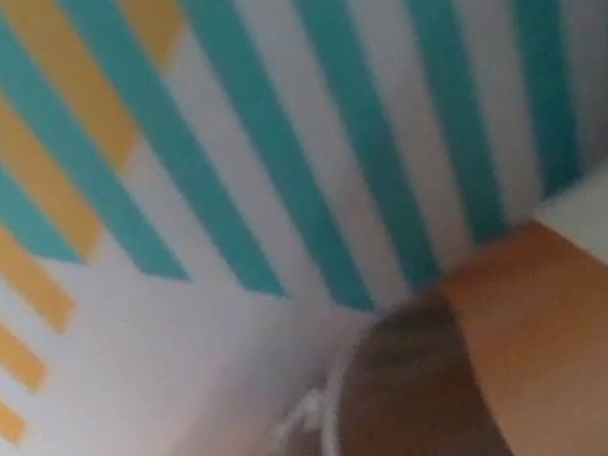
Depth reading at the brown bottle at (602, 448)?
74 mm
What's the range from the camera to the spot at pixel (506, 52)?
84 mm
Find the distance between the spot at pixel (452, 428) and the camera.
84 mm
Give the depth of the spot at pixel (233, 54) relative to the camera.
78 mm
Depth estimate for the spot at pixel (539, 155), please.
94 mm
Depth of the spot at pixel (43, 336) from the viewer?
98 mm
